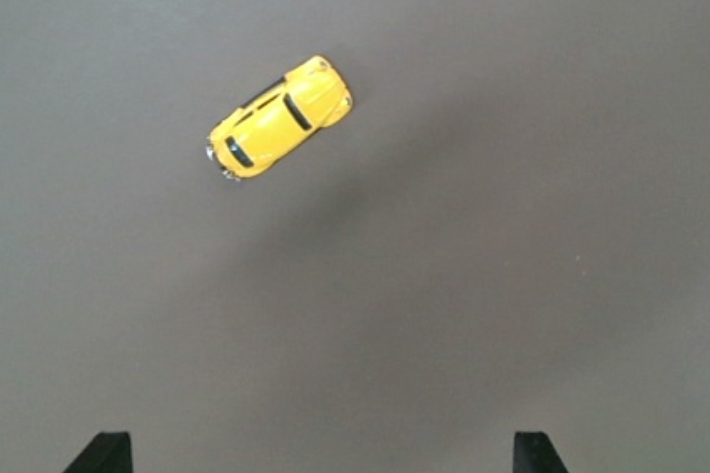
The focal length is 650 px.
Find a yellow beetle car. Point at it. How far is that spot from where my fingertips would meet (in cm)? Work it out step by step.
Where the fingertips would meet: pixel (325, 446), depth ≈ 16.4 cm
Yellow beetle car: pixel (279, 117), depth ≈ 44.6 cm
Ahead = object depth - fingertip depth = 44.6 - 16.4 = 28.2 cm
Right of the fingertips ≈ -4.9 cm
Down from the fingertips ≈ -12.0 cm
Straight-line distance = √(ahead² + right² + down²) = √(28.2² + (-4.9)² + (-12.0)²) = 31.0 cm
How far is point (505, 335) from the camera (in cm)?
55.4
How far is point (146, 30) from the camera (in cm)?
44.7
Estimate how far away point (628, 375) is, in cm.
58.1
